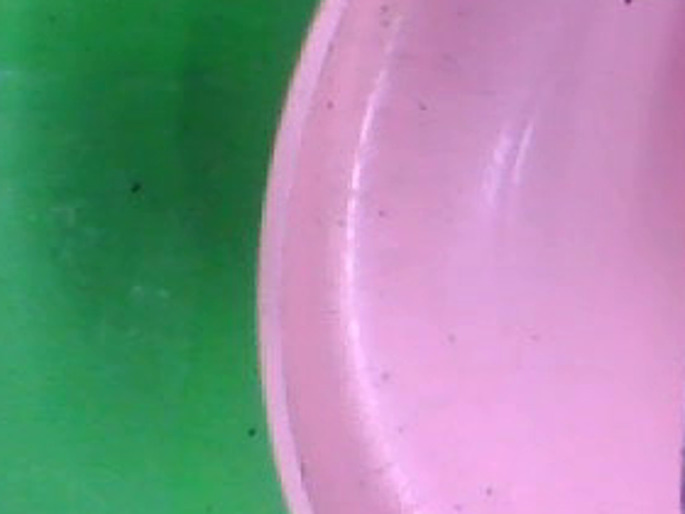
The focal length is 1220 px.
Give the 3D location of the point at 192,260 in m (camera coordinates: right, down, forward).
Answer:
(-0.025, 0.001, 0.203)

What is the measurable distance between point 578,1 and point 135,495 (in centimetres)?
11.1

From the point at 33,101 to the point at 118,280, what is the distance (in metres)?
0.03

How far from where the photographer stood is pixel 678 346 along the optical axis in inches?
8.32

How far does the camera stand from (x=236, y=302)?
20.6cm

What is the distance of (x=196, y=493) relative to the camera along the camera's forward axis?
8.50 inches

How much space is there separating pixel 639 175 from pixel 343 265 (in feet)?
0.17

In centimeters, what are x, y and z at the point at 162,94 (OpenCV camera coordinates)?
(-2.9, -2.6, 19.4)

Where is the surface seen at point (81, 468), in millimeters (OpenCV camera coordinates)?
(-44, 36, 211)

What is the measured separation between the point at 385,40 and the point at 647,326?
0.07 meters

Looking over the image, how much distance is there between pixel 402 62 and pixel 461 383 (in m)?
0.05

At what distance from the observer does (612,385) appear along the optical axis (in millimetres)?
211

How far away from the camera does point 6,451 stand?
0.21m

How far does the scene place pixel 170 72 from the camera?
0.634ft

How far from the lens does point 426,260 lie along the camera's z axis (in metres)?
0.20

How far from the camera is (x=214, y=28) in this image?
19.2cm

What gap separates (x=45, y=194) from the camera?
19.6cm

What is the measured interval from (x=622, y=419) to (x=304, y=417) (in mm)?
58
